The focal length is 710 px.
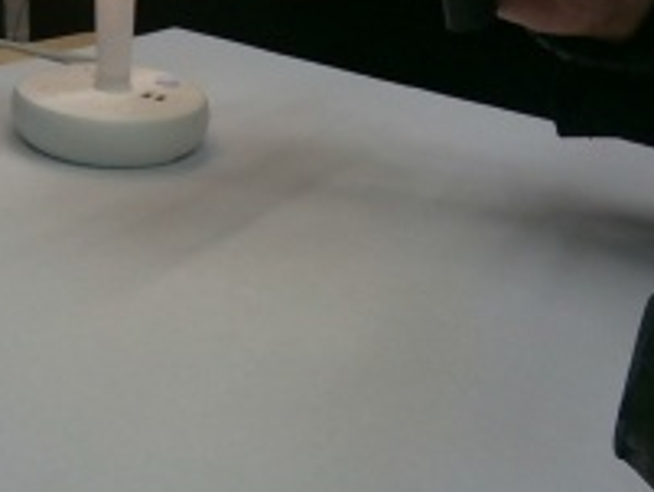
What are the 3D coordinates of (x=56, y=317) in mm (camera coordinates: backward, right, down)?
(-258, -104, 27)

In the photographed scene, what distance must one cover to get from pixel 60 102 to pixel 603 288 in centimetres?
29.8

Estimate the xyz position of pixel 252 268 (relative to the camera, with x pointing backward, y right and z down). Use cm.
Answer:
(-31.8, -3.4, 1.0)

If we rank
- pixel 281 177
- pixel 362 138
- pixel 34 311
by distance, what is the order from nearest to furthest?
1. pixel 34 311
2. pixel 281 177
3. pixel 362 138

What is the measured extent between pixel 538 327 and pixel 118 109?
24.6cm

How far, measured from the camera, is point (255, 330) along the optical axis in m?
0.275

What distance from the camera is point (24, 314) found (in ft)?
0.836

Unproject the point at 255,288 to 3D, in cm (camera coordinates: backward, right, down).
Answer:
(-30.3, -3.2, 1.8)

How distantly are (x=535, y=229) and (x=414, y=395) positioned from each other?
18.5 centimetres

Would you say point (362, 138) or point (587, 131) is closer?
point (587, 131)

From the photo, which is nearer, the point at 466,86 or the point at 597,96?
the point at 597,96

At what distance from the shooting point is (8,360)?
0.231 metres

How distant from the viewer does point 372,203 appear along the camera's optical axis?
408mm

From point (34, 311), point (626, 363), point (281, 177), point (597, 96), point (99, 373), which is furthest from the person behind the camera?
point (281, 177)

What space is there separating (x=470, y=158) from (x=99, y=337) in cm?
32.1

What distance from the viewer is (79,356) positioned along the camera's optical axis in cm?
24.0

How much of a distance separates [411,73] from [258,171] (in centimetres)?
36.0

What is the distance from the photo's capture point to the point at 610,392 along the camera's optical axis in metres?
0.286

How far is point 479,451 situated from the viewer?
24.1 cm

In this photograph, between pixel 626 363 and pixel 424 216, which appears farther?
pixel 424 216

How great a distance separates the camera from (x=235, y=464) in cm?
21.1

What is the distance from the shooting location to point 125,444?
207 mm

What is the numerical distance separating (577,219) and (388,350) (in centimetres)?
20.1
